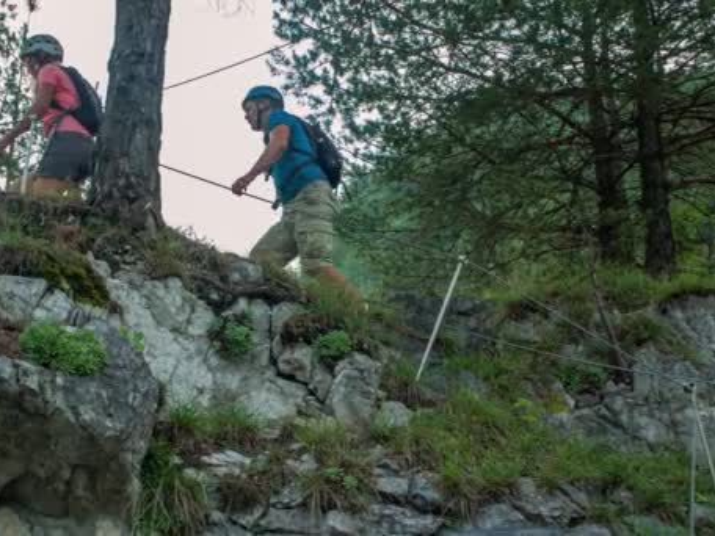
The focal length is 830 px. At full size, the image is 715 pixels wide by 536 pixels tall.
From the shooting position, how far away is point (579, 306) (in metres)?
8.23

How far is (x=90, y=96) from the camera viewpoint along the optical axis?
785 cm

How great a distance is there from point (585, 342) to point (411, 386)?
6.71 feet

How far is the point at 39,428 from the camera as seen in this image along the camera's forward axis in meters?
4.67

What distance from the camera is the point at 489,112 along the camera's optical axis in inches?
348

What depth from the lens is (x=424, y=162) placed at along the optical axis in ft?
30.9

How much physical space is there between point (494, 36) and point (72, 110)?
4.20 metres

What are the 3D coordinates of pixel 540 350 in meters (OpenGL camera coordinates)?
(1.73, -0.78, -7.95)

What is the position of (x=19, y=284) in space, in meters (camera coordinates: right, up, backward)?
(-2.34, -0.11, -5.65)

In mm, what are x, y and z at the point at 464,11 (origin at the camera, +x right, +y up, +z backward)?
(1072, 2566, -8354)

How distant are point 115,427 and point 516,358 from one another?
4.25 metres

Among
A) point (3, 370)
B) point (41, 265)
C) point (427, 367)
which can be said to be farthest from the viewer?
point (427, 367)

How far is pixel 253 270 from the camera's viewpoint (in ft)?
24.3

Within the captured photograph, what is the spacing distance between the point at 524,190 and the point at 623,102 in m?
1.40

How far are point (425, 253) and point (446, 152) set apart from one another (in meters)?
1.31

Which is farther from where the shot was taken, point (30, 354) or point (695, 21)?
point (695, 21)

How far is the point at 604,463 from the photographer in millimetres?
6234

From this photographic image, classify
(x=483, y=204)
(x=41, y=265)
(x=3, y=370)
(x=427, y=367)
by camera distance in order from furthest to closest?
(x=483, y=204)
(x=427, y=367)
(x=41, y=265)
(x=3, y=370)

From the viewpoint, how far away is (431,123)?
30.0ft

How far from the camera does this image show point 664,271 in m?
9.21

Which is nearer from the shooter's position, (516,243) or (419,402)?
(419,402)

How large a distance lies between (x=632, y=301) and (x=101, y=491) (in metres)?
5.49

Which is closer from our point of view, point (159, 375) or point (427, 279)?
point (159, 375)
